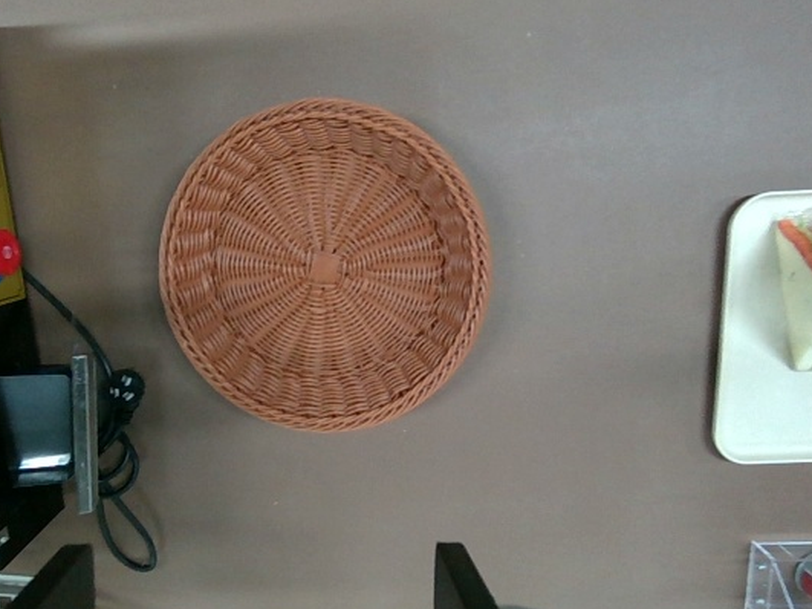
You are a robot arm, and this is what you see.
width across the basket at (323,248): 289 mm
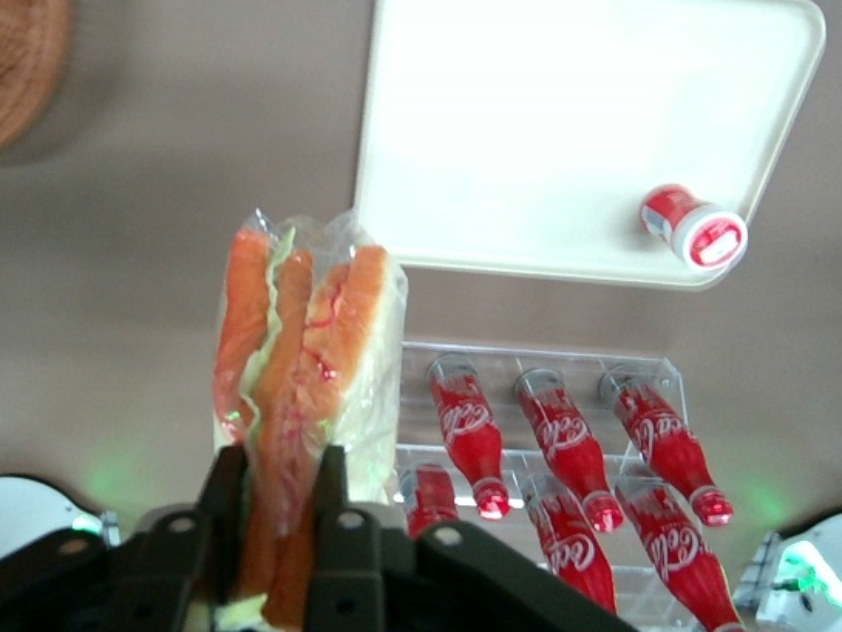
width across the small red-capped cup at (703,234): 52 mm
